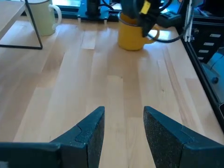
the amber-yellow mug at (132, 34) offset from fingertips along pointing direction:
409 mm.
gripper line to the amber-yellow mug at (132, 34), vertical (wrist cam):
Up 45 mm.
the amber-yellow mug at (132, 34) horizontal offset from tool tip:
Right 62 mm.
